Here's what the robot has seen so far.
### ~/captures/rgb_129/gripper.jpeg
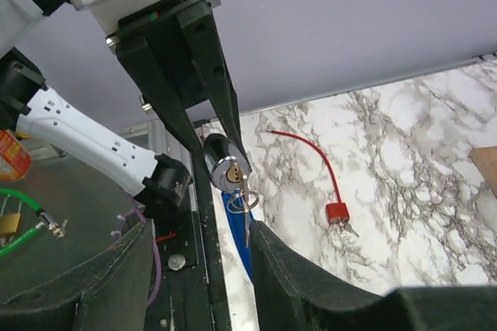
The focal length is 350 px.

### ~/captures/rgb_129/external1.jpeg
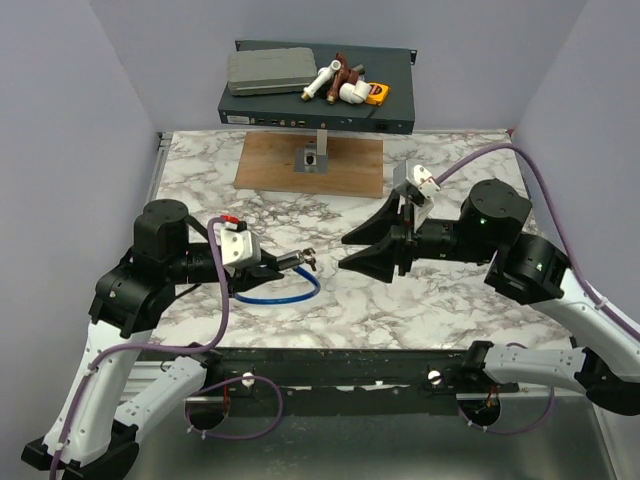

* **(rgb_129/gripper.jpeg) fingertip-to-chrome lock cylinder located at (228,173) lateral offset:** right: 0.015 meters
